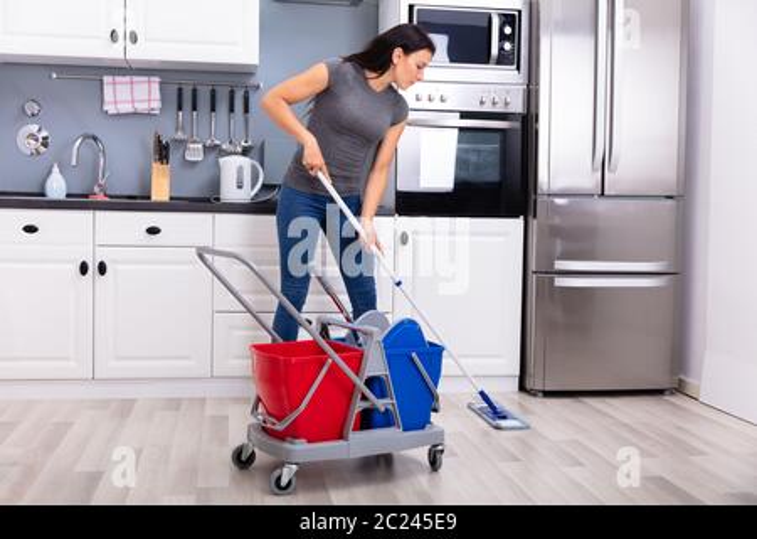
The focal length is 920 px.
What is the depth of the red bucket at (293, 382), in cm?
235.2
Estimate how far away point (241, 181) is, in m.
3.812
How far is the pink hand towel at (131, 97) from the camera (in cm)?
396.9
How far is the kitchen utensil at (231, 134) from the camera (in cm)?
402.7
